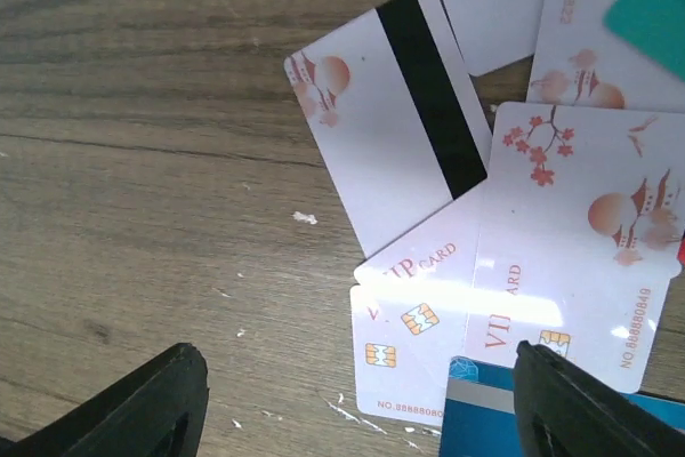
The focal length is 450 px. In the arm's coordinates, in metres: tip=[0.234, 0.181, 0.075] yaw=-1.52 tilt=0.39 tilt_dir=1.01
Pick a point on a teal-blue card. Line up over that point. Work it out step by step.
Teal-blue card: pixel (655, 16)
Spot straight below the gripper: (417, 274)
Gap right in the picture ≈ 0.059 m
Gap up in the picture ≈ 0.079 m
Picture right, in the arm's axes = (cos(yaw), sin(yaw)) = (cos(-1.52), sin(-1.52)) = (0.051, -0.999)
Picture up, in the arm's axes = (-sin(yaw), cos(yaw)) = (0.999, 0.051)
Move = gap right × picture right + gap up × picture up = 0.059 × (0.051, -0.999) + 0.079 × (0.999, 0.051) = (0.082, -0.055) m
Goal = tip + move = (0.234, 0.181) + (0.082, -0.055) = (0.316, 0.126) m
Distance to move = √(0.082² + (-0.055)²) = 0.099 m
Lined up to begin with (within 0.02 m)? 0.099 ≥ 0.02, so no
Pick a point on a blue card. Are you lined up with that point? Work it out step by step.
Blue card: pixel (481, 450)
Spot straight below the gripper: (417, 274)
Gap right in the picture ≈ 0.025 m
Gap up in the picture ≈ -0.065 m
Picture right, in the arm's axes = (cos(yaw), sin(yaw)) = (cos(-1.52), sin(-1.52)) = (0.051, -0.999)
Picture up, in the arm's axes = (-sin(yaw), cos(yaw)) = (0.999, 0.051)
Move = gap right × picture right + gap up × picture up = 0.025 × (0.051, -0.999) + (-0.065) × (0.999, 0.051) = (-0.064, -0.028) m
Goal = tip + move = (0.234, 0.181) + (-0.064, -0.028) = (0.170, 0.153) m
Distance to move = √((-0.064)² + (-0.028)²) = 0.070 m
Lined up (within 0.02 m)? 0.070 ≥ 0.02, so no
